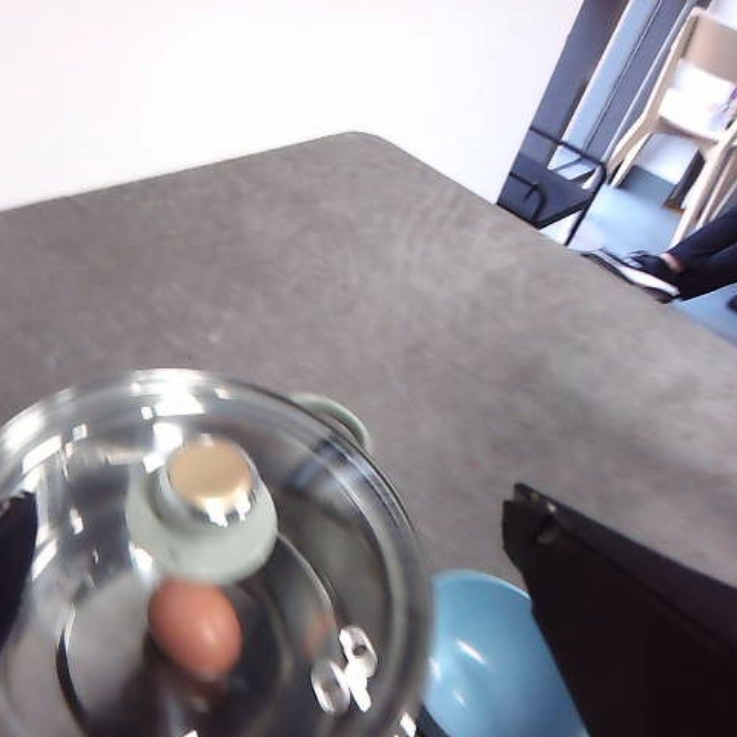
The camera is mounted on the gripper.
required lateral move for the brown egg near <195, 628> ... left
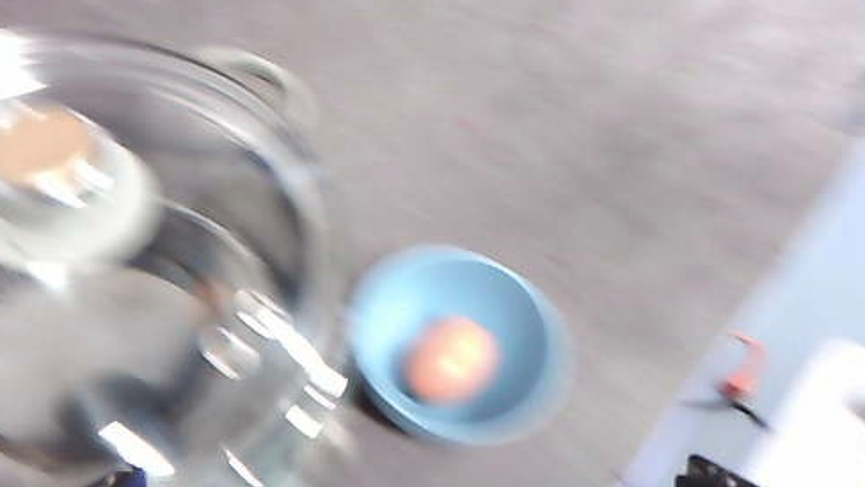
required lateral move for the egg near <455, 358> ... right
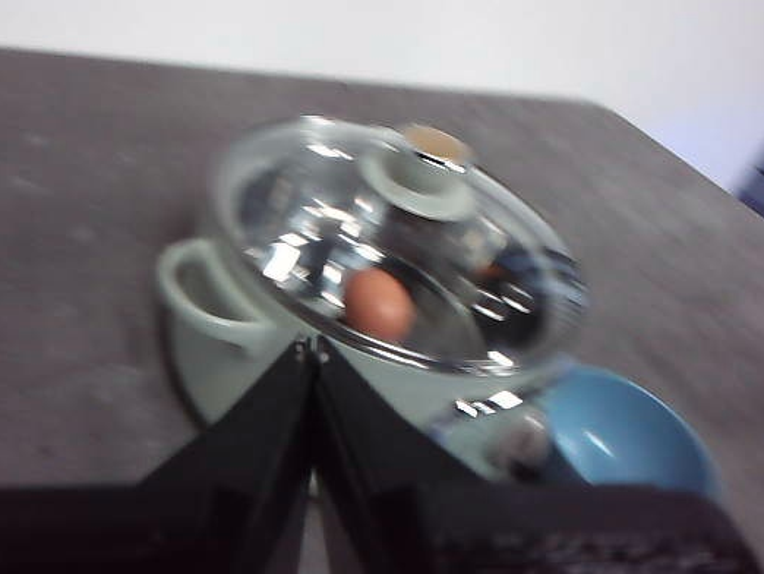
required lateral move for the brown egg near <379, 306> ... right
